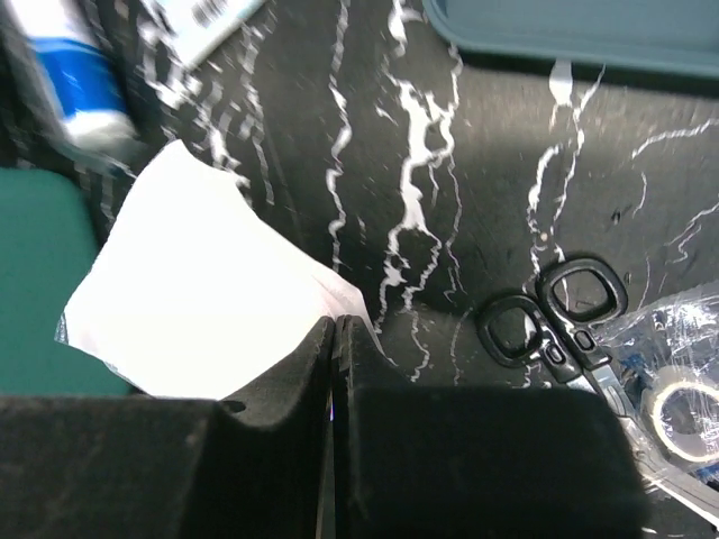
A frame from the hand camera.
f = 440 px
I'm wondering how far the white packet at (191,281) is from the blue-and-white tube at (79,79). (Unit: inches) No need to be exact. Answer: That's roughly 5 inches.
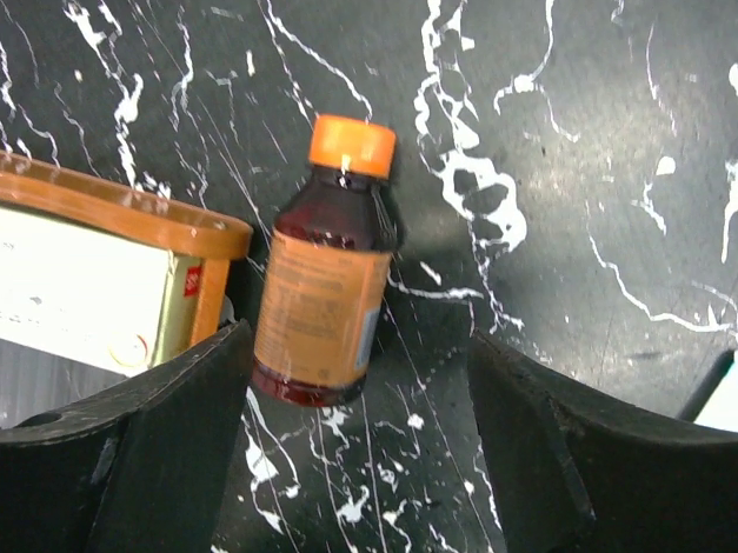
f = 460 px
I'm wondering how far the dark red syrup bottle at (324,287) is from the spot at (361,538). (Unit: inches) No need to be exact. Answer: That's roughly 5 inches.
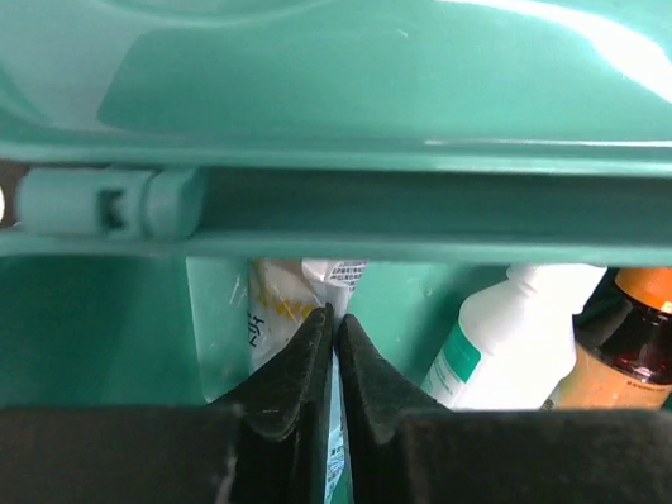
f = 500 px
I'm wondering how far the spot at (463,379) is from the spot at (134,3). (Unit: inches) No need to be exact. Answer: That's roughly 6 inches.
